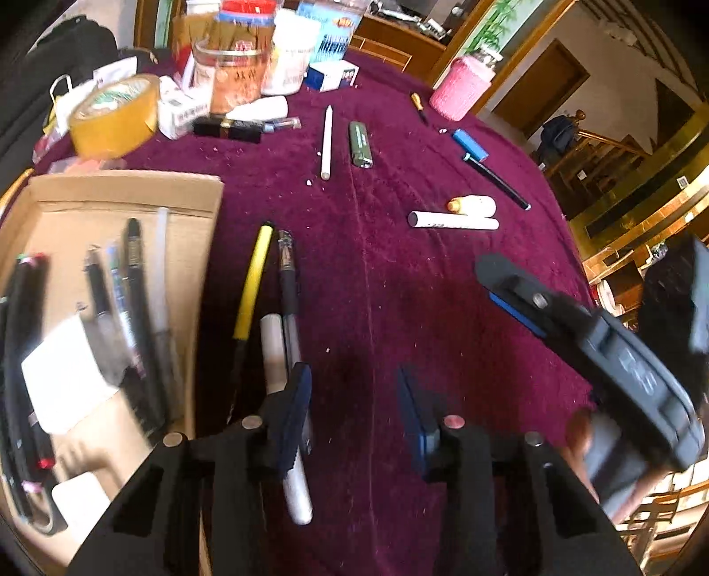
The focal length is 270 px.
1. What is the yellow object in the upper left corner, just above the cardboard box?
It is a roll of tape.
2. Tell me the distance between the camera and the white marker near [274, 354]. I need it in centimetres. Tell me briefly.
Approximately 15.1 centimetres.
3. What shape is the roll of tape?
Round, like a ring
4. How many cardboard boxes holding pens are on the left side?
One
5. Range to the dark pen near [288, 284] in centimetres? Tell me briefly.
Approximately 17.3 centimetres.
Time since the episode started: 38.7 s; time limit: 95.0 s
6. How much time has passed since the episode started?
38.7 s have passed since the episode started.
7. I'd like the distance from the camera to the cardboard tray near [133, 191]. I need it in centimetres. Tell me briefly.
Looks like 13.5 centimetres.
